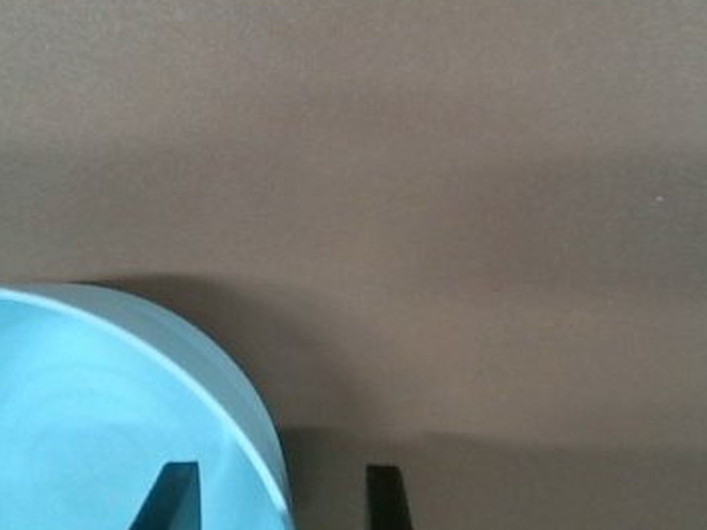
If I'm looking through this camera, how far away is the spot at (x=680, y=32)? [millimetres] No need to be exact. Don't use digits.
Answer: one hundred fifty-seven millimetres
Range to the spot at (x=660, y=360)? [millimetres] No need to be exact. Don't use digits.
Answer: one hundred seventy-three millimetres
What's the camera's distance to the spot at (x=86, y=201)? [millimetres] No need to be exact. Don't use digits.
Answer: one hundred seventy-four millimetres
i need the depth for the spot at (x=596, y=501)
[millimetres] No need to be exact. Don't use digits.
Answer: one hundred eighty-two millimetres
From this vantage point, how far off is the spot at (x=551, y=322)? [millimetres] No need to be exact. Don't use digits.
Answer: one hundred seventy-three millimetres
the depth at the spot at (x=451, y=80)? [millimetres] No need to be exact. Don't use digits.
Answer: one hundred sixty-two millimetres
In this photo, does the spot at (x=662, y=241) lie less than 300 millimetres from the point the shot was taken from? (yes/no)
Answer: yes
